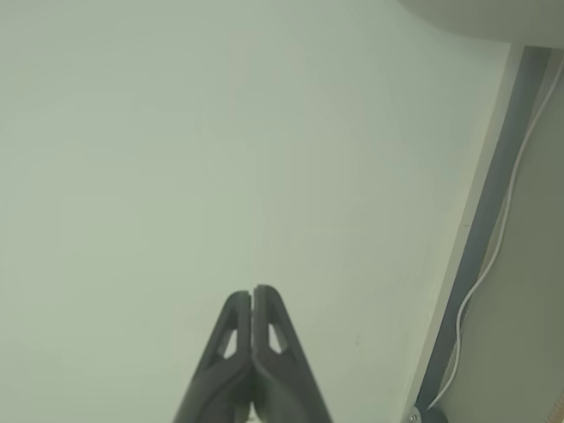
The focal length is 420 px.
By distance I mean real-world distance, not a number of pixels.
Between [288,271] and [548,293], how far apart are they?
1.374ft

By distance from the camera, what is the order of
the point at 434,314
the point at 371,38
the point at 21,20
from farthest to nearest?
the point at 434,314, the point at 371,38, the point at 21,20

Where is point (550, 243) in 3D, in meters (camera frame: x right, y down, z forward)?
(0.413, 0.050, 0.675)

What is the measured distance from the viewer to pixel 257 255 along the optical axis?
0.752 metres

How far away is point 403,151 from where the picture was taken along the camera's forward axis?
2.396ft

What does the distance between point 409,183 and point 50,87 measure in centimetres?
58.2

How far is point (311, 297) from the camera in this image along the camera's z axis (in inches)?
31.87

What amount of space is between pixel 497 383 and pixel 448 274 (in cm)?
21.7

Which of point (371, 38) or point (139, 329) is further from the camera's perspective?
point (139, 329)

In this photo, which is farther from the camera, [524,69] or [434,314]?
[434,314]

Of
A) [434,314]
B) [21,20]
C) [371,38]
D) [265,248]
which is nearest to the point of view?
[21,20]

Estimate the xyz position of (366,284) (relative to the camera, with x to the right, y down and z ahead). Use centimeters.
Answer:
(16.3, 14.2, 82.3)

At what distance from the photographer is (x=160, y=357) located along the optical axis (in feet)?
2.622

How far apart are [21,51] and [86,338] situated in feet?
1.608

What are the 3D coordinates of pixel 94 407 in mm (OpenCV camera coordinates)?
(-395, 409, 814)

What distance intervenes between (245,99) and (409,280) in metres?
0.470

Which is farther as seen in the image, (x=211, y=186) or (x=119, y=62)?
(x=211, y=186)

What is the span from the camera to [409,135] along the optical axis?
722 mm

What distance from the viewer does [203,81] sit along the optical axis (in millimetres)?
625

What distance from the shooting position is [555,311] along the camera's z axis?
2.149 feet

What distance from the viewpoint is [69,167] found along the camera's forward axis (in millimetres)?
628

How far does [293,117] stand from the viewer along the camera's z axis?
67.1cm

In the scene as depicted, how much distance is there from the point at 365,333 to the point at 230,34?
2.017ft
